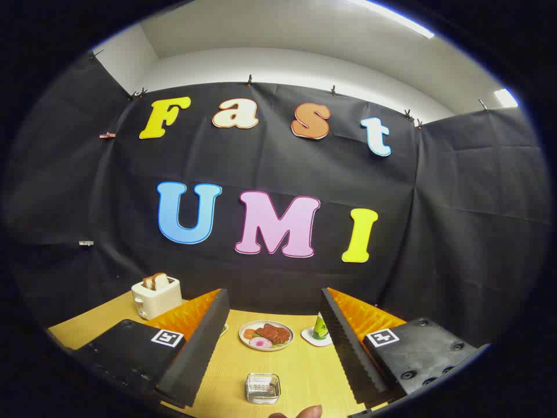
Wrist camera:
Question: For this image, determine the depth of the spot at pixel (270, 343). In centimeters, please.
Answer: I'd say 48.6 cm.

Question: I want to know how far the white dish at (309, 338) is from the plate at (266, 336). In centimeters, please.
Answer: 15.6 cm or so.

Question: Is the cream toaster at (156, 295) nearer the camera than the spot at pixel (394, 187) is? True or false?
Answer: True

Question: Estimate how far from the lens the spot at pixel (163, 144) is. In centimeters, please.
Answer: 79.6 cm from the camera.

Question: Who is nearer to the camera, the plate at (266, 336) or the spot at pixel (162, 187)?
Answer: Looks like the plate at (266, 336).

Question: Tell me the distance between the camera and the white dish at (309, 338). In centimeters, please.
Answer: About 52.3 cm from the camera.

